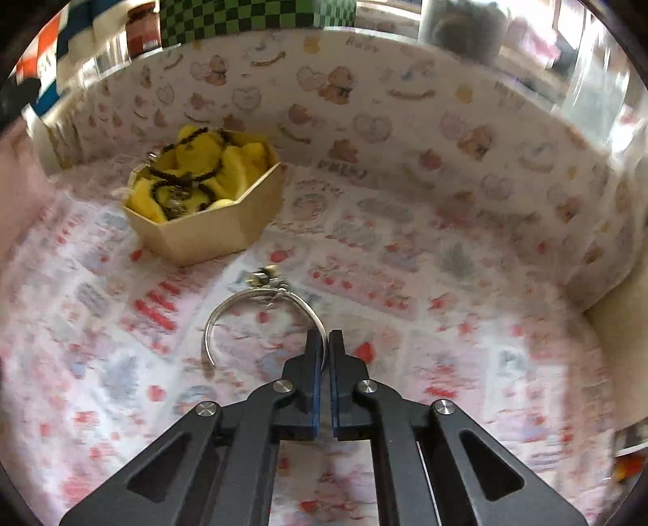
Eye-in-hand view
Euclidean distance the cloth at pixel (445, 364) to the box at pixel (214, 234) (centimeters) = 16
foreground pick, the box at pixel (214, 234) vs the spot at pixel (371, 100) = box at pixel (214, 234)
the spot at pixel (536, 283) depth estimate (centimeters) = 17
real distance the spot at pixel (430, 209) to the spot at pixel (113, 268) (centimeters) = 26
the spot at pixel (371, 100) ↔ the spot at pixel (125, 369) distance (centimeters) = 27
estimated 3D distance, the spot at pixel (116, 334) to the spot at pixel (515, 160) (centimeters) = 34
